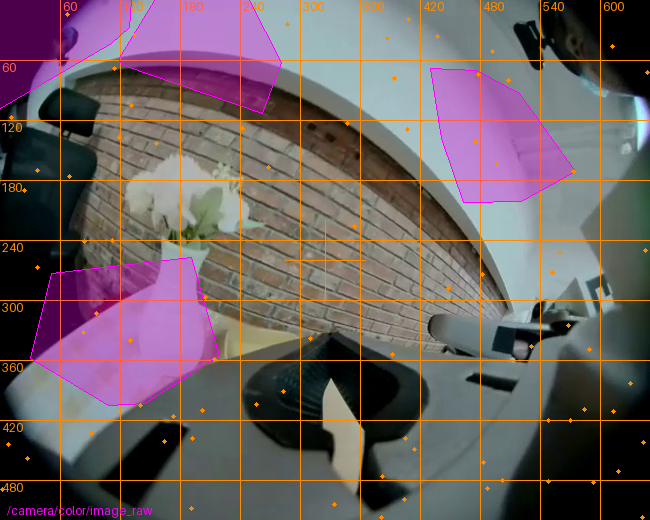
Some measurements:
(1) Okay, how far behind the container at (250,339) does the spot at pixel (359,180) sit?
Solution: 21.2 cm
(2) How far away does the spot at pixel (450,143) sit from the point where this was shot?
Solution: 45.2 cm
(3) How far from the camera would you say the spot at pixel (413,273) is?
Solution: 68.4 cm
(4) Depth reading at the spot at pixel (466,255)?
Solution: 79.9 cm
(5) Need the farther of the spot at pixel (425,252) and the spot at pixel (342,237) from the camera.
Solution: the spot at pixel (425,252)
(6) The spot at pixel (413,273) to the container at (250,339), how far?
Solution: 71.7 cm
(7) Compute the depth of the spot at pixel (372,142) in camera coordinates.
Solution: 51.4 cm
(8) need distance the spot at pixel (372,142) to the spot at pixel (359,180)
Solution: 18.1 cm
